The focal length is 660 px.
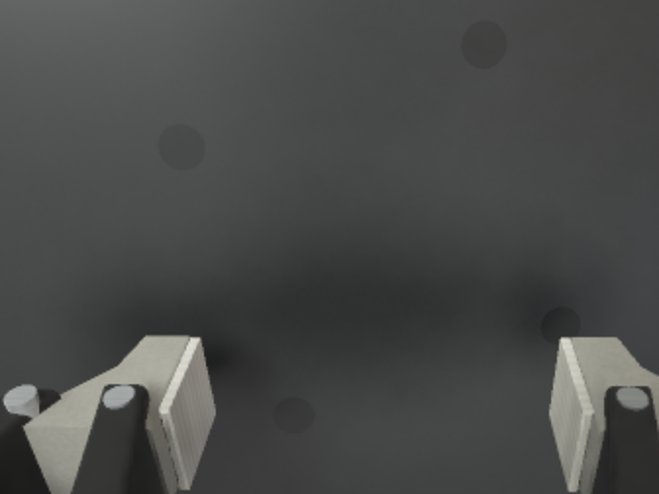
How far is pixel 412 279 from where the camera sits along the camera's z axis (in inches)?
5.14

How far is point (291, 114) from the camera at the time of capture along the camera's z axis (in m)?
0.123

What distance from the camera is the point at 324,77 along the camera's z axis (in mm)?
121

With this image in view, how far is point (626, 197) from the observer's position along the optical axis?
0.412 feet

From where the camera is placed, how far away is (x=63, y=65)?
12.2 cm
